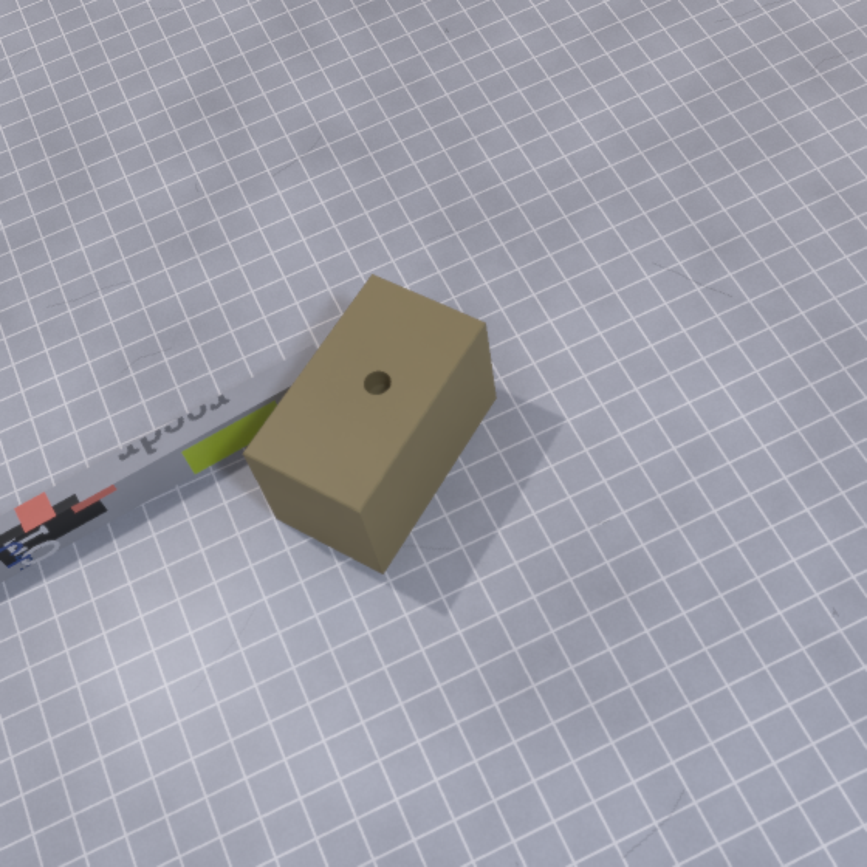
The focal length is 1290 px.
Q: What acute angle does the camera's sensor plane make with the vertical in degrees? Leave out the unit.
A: 60
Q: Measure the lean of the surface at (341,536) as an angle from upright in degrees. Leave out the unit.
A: 0
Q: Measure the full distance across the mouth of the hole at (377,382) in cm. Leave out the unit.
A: 0.8
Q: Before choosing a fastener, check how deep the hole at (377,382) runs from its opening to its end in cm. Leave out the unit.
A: 0.8
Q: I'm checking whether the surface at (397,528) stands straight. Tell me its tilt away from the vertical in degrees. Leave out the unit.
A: 0
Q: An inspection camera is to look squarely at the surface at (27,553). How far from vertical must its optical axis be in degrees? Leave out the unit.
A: 90
